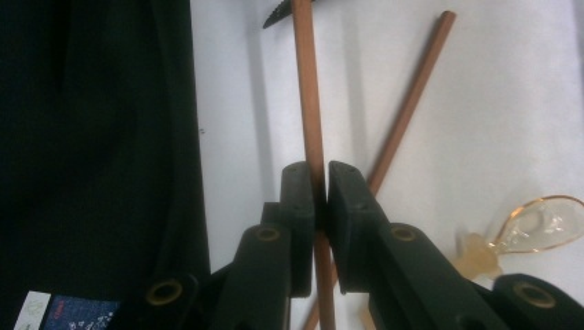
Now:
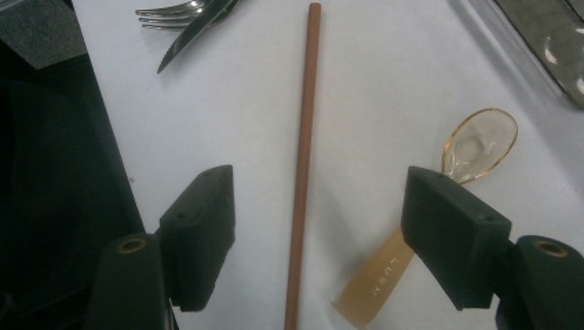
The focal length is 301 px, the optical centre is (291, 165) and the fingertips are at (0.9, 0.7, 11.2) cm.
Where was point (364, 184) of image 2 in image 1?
[422, 217]
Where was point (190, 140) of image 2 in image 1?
[273, 112]
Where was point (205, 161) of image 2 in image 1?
[282, 140]
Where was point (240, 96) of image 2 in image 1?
[336, 85]
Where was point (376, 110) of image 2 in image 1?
[462, 151]
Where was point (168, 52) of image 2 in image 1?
[281, 8]
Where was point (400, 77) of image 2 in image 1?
[498, 127]
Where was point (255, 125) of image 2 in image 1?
[341, 122]
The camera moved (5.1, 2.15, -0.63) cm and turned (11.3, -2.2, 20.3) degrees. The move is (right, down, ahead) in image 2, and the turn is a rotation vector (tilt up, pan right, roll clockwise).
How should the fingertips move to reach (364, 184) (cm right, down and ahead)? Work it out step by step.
Match in image 1: (422, 217)
Lens distortion: small
Without the rotation = (422, 217) rotated by (-11.3, 2.2, -20.3) degrees = (463, 226)
Disparity in x = 463 - 364 = 99 px
Pixels from centre = 463 - 291 = 172 px
Depth = (focal length · move right - pixels from centre · move ahead) / disparity = (301 · 5.1 - 172 · (-0.63)) / 99 = (1535.1 - (-108.36)) / 99 = 1643.46 / 99 = 16.6 cm
Right of the camera = (x - centre x) · depth / focal length = (364 - 291) · 16.6 / 301 = 4.0 cm
Down from the camera = (y - centre y) · depth / focal length = (184 - 165) · 16.6 / 301 = 1.0 cm
Offset = (right, down, depth) - fingertips = (4.0, 1.0, 16.6) - (0.9, 0.7, 11.2) = (3.1, 0.3, 5.4) cm
Is that point where the fingertips would close? no
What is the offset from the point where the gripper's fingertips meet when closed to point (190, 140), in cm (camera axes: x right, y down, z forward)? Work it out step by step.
Match in image 1: (273, 112)
Lens distortion: small
Without the rotation = (273, 112) rotated by (-11.3, 2.2, -20.3) degrees = (278, 178)
Disparity in x = 278 - 190 = 88 px
Pixels from centre = 278 - 291 = -13 px
Depth = (focal length · move right - pixels from centre · move ahead) / disparity = (301 · 5.1 - (-13) · (-0.63)) / 88 = (1535.1 - 8.19) / 88 = 1526.91 / 88 = 17.4 cm
Right of the camera = (x - centre x) · depth / focal length = (190 - 291) · 17.4 / 301 = -5.8 cm
Down from the camera = (y - centre y) · depth / focal length = (140 - 165) · 17.4 / 301 = -1.4 cm
Offset = (right, down, depth) - fingertips = (-5.8, -1.4, 17.4) - (0.9, 0.7, 11.2) = (-6.7, -2.1, 6.2) cm
Is that point where the fingertips would close? no
